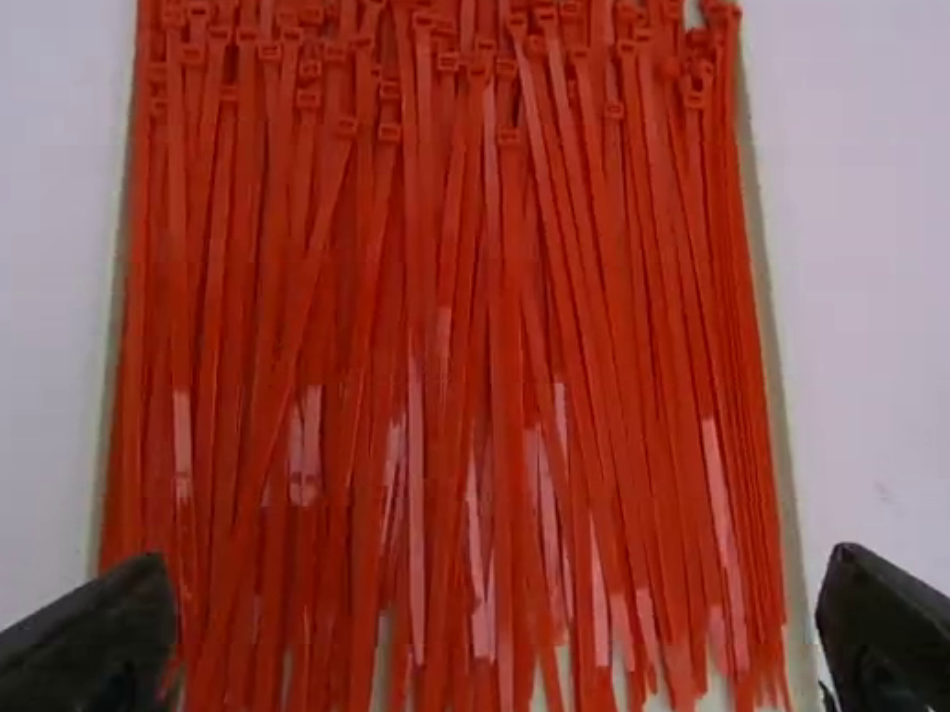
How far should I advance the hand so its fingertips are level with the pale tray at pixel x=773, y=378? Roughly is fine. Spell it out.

nineteen centimetres

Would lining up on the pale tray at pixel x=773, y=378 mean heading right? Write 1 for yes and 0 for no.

1

